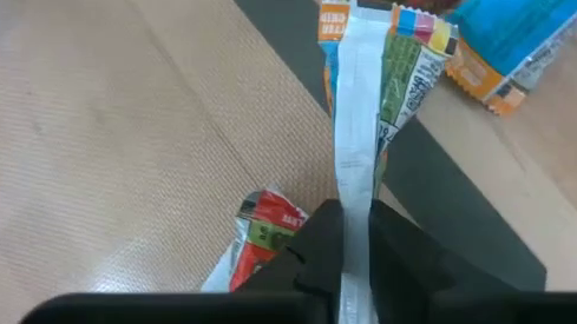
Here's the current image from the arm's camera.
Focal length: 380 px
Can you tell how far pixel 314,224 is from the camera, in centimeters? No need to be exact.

About 9 cm.

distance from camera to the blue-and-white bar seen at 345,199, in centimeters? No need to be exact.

About 10 cm.

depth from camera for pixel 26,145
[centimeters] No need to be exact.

About 19 cm.

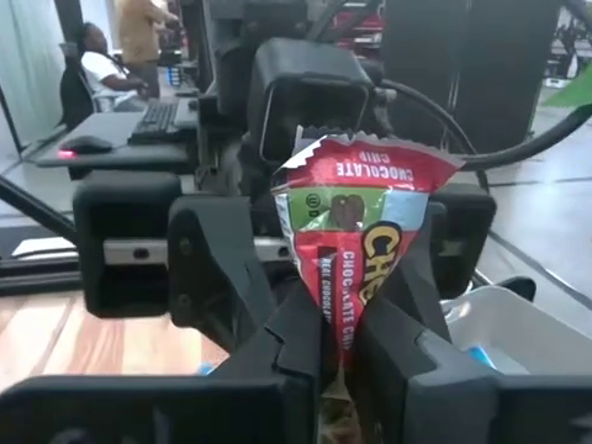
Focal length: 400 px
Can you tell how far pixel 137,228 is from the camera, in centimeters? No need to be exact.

About 16 cm.

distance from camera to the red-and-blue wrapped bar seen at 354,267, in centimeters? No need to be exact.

About 8 cm.

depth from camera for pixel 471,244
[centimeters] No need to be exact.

About 20 cm.

